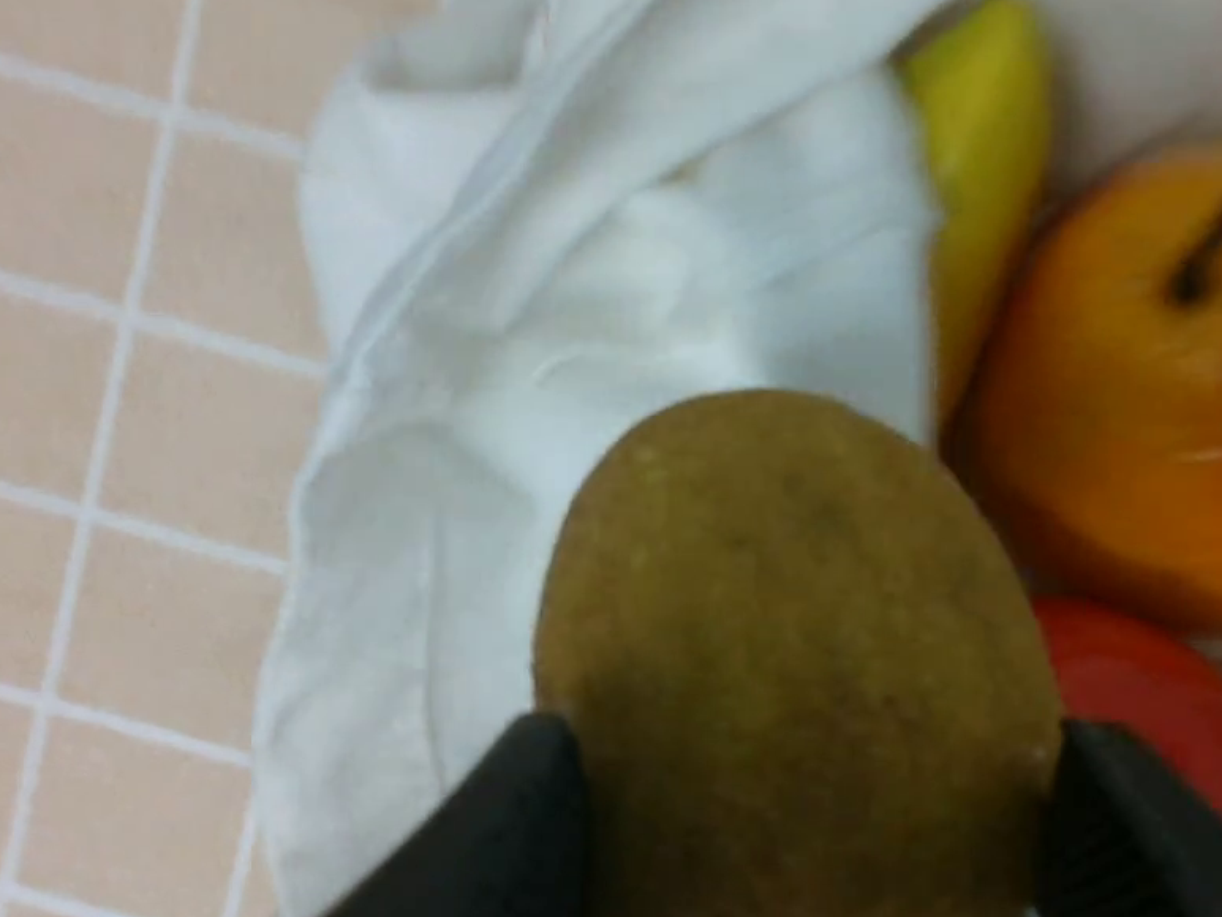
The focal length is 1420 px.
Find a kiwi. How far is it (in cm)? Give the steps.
Position in the image: (792, 664)
Edges: (543, 706), (1059, 706)
Apparent size = 1059 - 543 = 516 px
True size ≈ 4.2 cm
Depth = focal length · true size / apparent size = 1420 · 4.2 / 516 = 11.6 cm
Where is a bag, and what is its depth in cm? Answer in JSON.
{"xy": [617, 195], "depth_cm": 22.1}
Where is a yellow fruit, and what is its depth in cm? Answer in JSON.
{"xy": [976, 71], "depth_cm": 21.4}
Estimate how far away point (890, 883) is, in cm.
10.4
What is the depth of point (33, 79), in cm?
27.7
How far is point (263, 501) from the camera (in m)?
0.29
